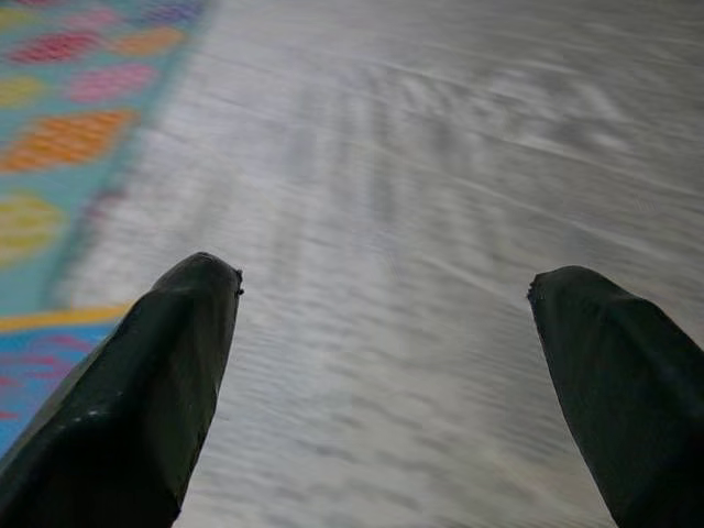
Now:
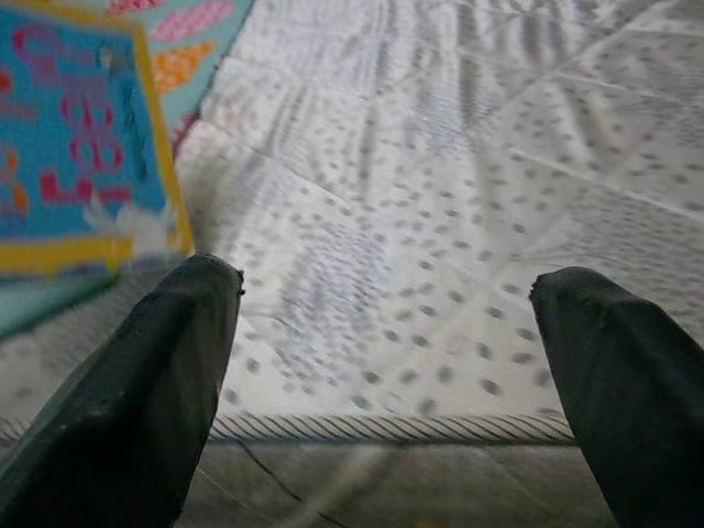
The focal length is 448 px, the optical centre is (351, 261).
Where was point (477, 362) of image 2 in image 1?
[387, 477]
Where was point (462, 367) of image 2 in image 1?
[373, 483]
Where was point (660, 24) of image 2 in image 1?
[537, 144]
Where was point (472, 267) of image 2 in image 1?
[383, 378]
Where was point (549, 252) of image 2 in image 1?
[449, 363]
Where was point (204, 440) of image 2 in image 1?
on the gripper
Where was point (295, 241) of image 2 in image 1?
hidden
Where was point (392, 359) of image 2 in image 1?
[309, 475]
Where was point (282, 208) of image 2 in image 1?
hidden
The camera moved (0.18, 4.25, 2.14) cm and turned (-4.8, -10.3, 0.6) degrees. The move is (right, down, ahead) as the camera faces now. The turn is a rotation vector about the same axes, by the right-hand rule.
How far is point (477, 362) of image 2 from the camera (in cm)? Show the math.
Match in image 1: (387, 477)
Lens distortion: small
Corrected for the turn = (387, 477) rotated by (4.8, 10.3, -0.6) degrees = (469, 437)
Disparity in y = 437 - 362 = 75 px
Pixels from centre = 437 - 261 = 176 px
Depth = (focal length · move down - pixels from centre · move ahead) / disparity = (448 · 4.25 - 176 · 2.14) / 75 = (1904 - 376.64) / 75 = 1527.36 / 75 = 20.4 cm
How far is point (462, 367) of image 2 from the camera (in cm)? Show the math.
Match in image 1: (373, 483)
Lens distortion: small
Corrected for the turn = (373, 483) rotated by (4.8, 10.3, -0.6) degrees = (455, 442)
Disparity in y = 442 - 367 = 75 px
Pixels from centre = 442 - 261 = 181 px
Depth = (focal length · move down - pixels from centre · move ahead) / disparity = (448 · 4.25 - 181 · 2.14) / 75 = (1904 - 387.34) / 75 = 1516.66 / 75 = 20.2 cm
